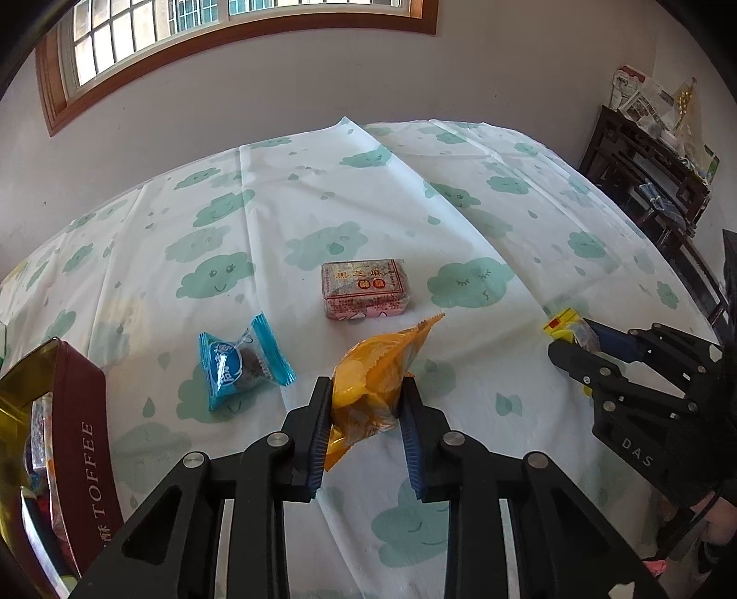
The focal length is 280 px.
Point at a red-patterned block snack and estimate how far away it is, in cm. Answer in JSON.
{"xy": [365, 287], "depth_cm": 16.1}
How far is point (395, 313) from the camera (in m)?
0.17
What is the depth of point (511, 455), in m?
0.13
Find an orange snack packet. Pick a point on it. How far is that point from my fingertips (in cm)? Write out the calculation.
Where the fingertips would meet: at (366, 387), depth ≈ 13.1 cm
Orange snack packet: at (376, 373), depth ≈ 9.7 cm
Ahead = object depth − fingertip depth = 9.7 − 13.1 = -3.4 cm
Right of the fingertips ≈ 0.4 cm
Down from the fingertips ≈ -1.4 cm
Total distance = √(ahead² + right² + down²) = √((-3.4)² + 0.4² + (-1.4)²) = 3.7 cm
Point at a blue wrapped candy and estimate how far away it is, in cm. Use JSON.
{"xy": [242, 362], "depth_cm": 13.1}
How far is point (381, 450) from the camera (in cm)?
13.1
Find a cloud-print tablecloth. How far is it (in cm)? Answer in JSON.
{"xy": [460, 221], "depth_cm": 22.9}
